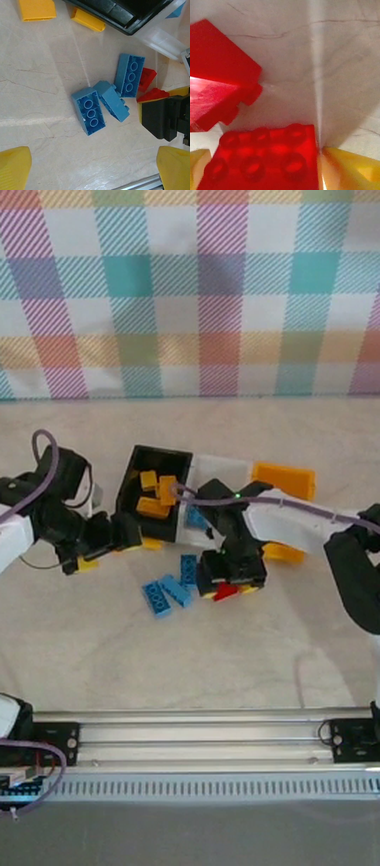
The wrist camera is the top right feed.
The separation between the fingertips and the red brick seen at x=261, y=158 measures 0.8 inches.
